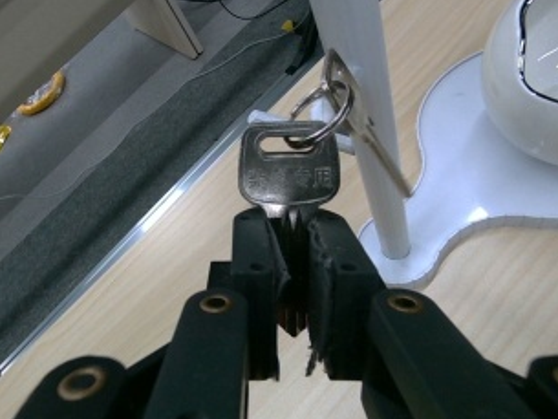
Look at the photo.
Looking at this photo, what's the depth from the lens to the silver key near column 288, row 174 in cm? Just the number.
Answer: 11.5
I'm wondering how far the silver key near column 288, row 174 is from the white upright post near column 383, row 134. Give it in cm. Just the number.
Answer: 7.4
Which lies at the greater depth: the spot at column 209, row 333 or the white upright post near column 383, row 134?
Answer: white upright post near column 383, row 134
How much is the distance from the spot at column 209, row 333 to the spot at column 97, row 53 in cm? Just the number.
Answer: 235.8
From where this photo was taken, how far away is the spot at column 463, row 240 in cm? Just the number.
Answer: 30.2
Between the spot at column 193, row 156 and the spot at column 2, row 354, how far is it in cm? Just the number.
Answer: 94.5
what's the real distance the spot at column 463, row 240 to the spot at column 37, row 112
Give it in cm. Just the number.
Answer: 222.7
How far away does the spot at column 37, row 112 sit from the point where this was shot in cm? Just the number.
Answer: 196.7
